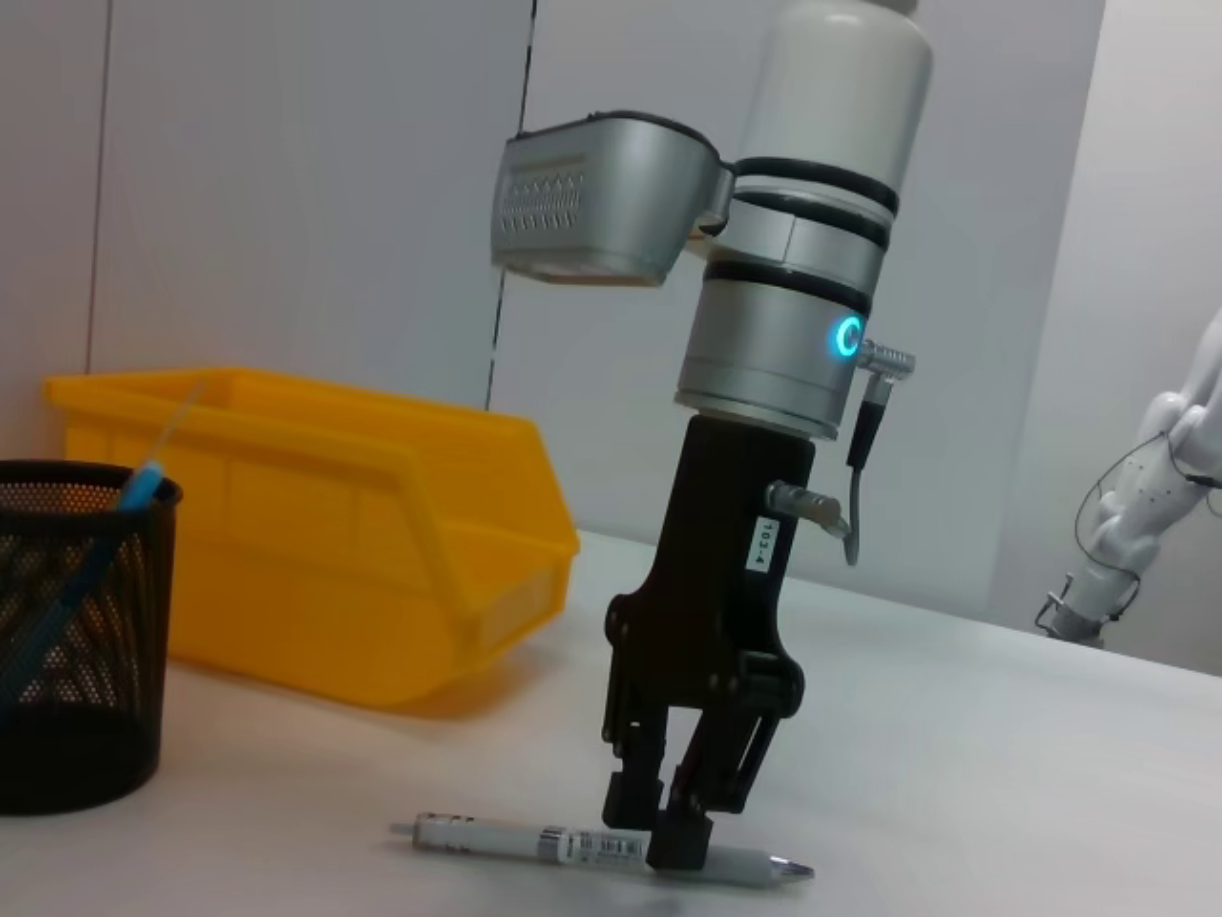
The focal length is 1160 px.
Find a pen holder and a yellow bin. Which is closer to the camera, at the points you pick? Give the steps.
Pen holder: pixel (86, 568), depth ~ 38.2 cm
Yellow bin: pixel (375, 543), depth ~ 49.0 cm
Comparison: 38.2 < 49.0
Closer to the camera: pen holder
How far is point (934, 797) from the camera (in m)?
0.508
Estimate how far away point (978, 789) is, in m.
0.522
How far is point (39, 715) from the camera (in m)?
0.385
